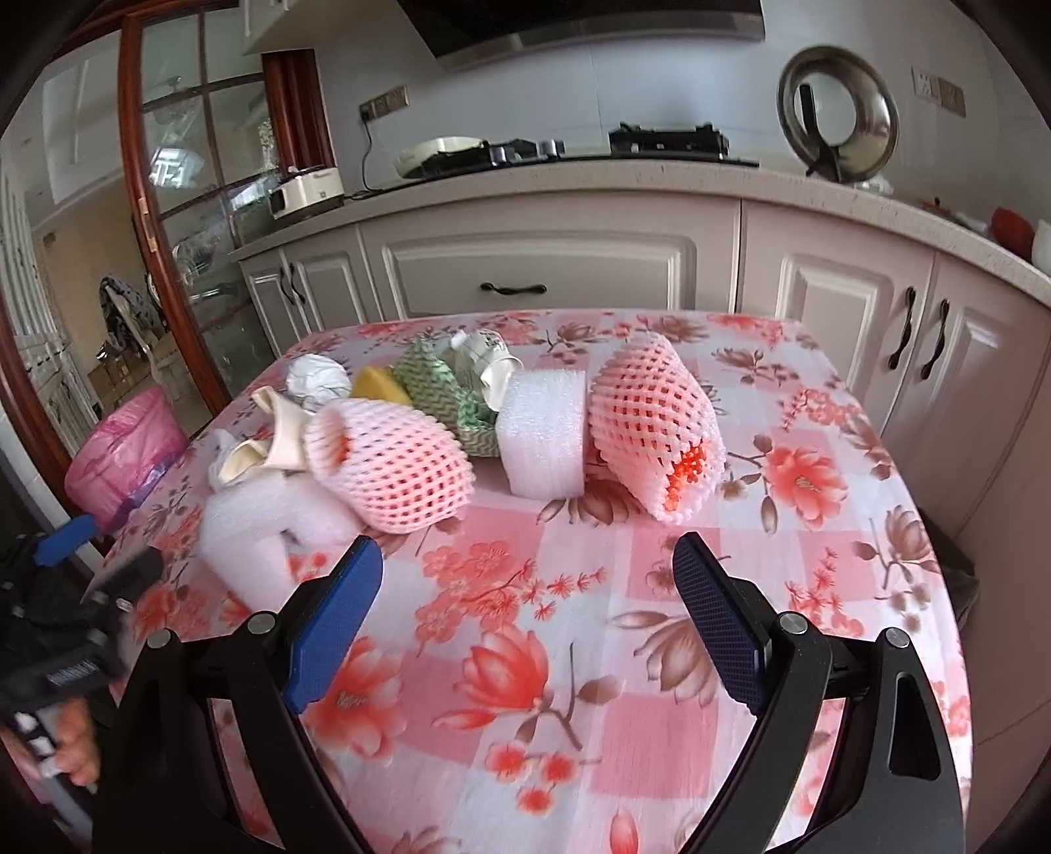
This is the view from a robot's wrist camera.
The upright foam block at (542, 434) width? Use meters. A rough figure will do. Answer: 0.05 m
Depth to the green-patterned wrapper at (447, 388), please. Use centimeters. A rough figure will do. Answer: 26 cm
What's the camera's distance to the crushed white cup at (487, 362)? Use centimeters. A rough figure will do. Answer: 34 cm
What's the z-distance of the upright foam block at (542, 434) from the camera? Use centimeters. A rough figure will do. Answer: 24 cm
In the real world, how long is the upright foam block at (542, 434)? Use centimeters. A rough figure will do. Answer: 9 cm
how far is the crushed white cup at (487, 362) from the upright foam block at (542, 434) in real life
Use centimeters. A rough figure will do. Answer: 13 cm
